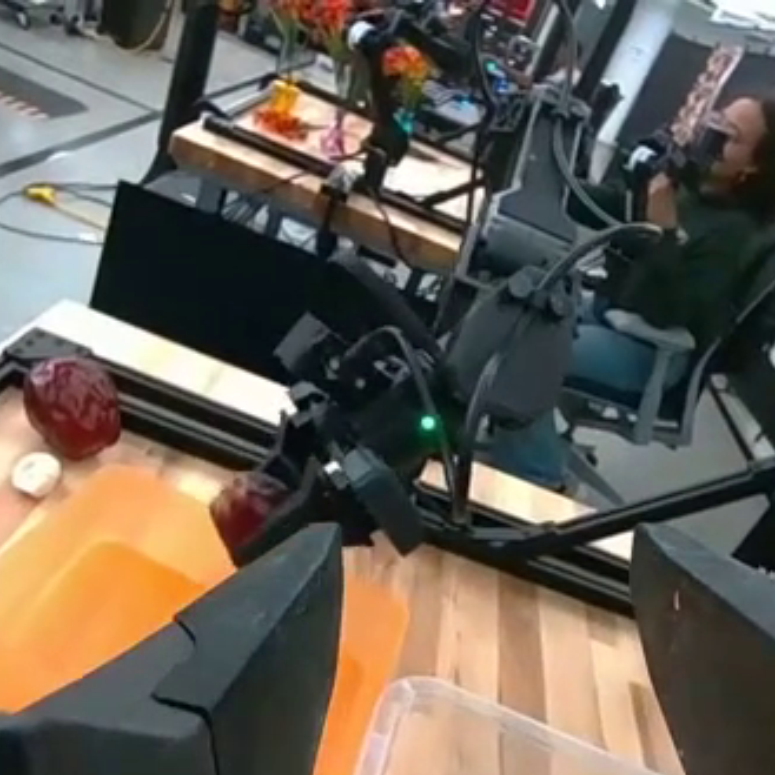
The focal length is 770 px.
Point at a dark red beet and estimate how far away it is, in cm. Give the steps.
Location: (69, 385)
Endpoints: (71, 359), (71, 458)
Span in the image = 458 - 359 = 99 px
True span ≈ 8.4 cm
Distance = focal length × true span / span in the image = 770 × 8.4 / 99 = 65.3 cm
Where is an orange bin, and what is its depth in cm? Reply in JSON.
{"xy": [95, 578], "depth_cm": 56.0}
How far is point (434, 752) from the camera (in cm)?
55.5
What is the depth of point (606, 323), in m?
2.152
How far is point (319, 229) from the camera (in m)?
1.666
